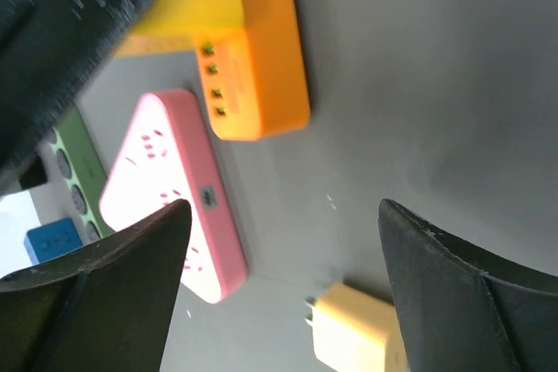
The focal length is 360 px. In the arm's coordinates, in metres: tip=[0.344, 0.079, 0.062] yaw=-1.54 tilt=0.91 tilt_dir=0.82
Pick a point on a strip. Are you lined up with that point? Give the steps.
Strip: pixel (265, 72)
Going straight down, the gripper lands at: (350, 177)
Gap right in the picture ≈ -0.025 m
Gap up in the picture ≈ 0.053 m
Picture right, in the arm's axes = (cos(yaw), sin(yaw)) = (cos(-1.54), sin(-1.54)) = (0.031, -1.000)
Picture up, in the arm's axes = (-sin(yaw), cos(yaw)) = (1.000, 0.031)
Move = gap right · picture right + gap up · picture up = -0.025 · (0.031, -1.000) + 0.053 · (1.000, 0.031) = (0.052, 0.027) m
Goal = tip + move = (0.344, 0.079) + (0.052, 0.027) = (0.396, 0.106) m
Length of the move = √(0.052² + 0.027²) = 0.059 m
Lined up (within 0.02 m)? 0.059 ≥ 0.02, so no
